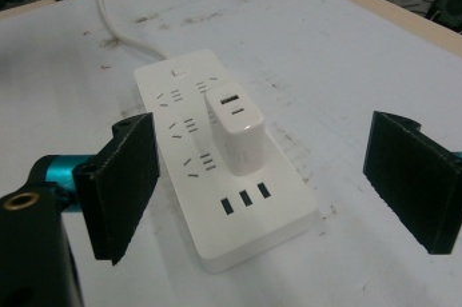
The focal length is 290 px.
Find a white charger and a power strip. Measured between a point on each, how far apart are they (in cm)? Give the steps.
White charger: at (235, 115), depth ~ 18.5 cm
Power strip: at (247, 210), depth ~ 19.3 cm
Gap across the image ~ 6.3 cm
Depth gap = 19.3 - 18.5 = 0.8 cm
Total distance = sqrt(gap across the image**2 + depth gap**2) = sqrt(6.3**2 + 0.8**2) = 6.4 cm
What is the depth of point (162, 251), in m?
0.21
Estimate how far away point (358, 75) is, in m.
0.32
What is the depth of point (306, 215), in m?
0.19
